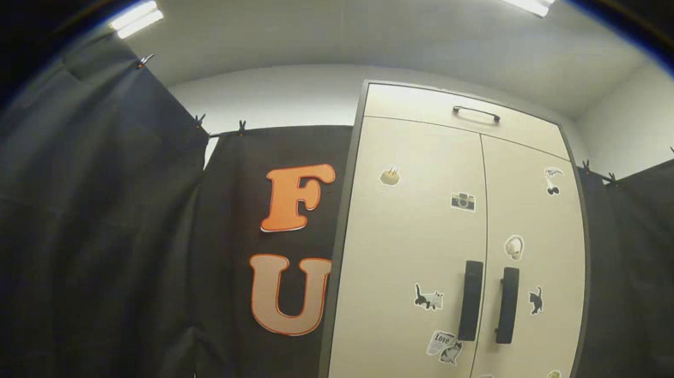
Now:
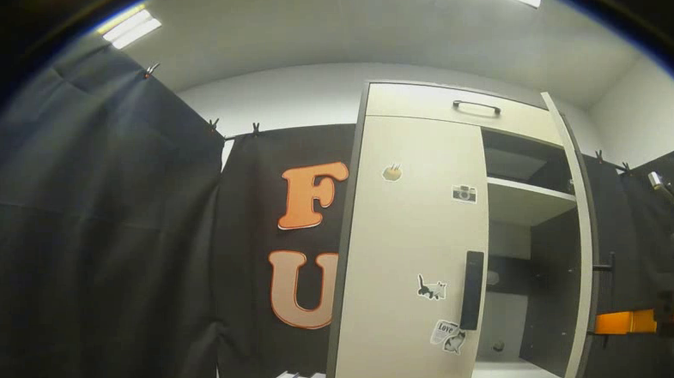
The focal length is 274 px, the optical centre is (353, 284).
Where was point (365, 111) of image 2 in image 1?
[363, 113]
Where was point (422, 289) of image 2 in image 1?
[418, 298]
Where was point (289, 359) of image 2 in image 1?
[269, 367]
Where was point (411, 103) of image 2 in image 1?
[411, 106]
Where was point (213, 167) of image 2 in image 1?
[196, 165]
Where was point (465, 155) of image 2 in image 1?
[464, 162]
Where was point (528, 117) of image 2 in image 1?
[525, 126]
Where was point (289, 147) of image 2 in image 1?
[275, 146]
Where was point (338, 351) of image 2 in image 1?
[330, 361]
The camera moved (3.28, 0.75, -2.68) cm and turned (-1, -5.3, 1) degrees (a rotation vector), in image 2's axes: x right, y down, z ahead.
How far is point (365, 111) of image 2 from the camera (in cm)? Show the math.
Same point in image 1: (363, 113)
Lens distortion: too large to triangulate
Depth by eye: about 51.1 cm
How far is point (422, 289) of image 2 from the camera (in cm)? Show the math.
Same point in image 1: (418, 298)
Lens distortion: small
Without the rotation = (418, 298) rotated by (1, 5.3, -1) degrees = (446, 292)
Disparity in x = 446 - 422 = 24 px
Pixels from centre = 446 - 353 = 93 px
Depth = (focal length * move right - pixels from centre * move ahead) / disparity = (274 * 3.28 - 93 * (-2.68)) / 24 = (898.72 - (-249.24)) / 24 = 1147.96 / 24 = 47.8 cm
